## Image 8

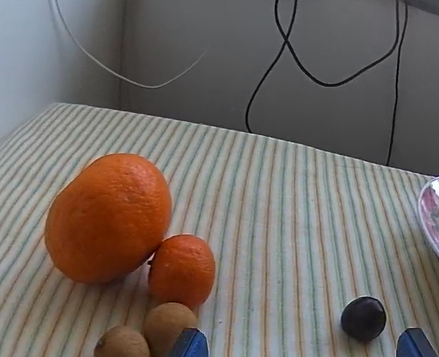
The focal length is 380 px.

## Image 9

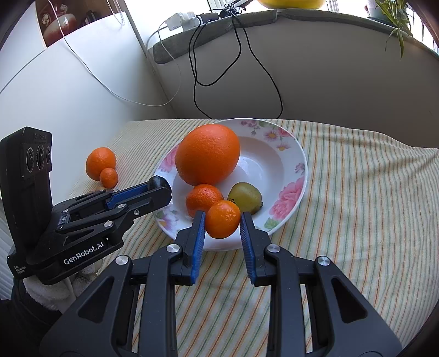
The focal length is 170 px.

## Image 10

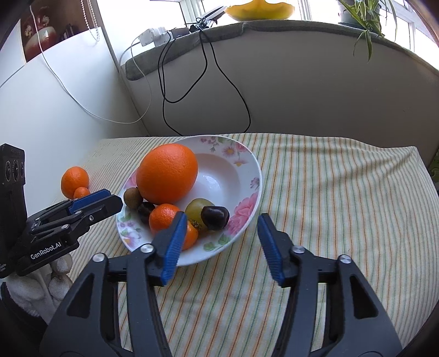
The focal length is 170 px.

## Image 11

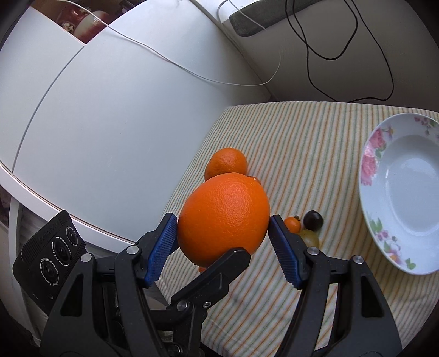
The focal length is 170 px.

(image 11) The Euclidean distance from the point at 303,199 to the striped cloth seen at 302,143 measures 3.4 inches.
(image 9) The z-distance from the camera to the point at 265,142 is 7.9 inches.
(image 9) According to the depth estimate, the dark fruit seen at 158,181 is 6.0 inches from the camera.
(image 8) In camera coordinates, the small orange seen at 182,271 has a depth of 7.1 inches.
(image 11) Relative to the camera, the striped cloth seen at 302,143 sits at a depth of 8.9 inches.
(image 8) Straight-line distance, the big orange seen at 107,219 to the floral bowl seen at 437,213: 9.0 inches.
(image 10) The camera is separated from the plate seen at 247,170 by 7.0 inches.
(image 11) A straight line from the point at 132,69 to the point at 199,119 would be 8.0 inches long.
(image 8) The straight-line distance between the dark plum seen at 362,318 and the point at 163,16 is 18.2 inches.
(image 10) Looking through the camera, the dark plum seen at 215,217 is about 5.2 inches away.
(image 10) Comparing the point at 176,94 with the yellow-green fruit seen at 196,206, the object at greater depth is the point at 176,94.
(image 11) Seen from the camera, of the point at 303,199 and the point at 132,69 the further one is the point at 132,69.
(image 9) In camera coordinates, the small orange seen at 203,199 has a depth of 5.9 inches.
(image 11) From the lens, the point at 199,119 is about 15.7 inches away.
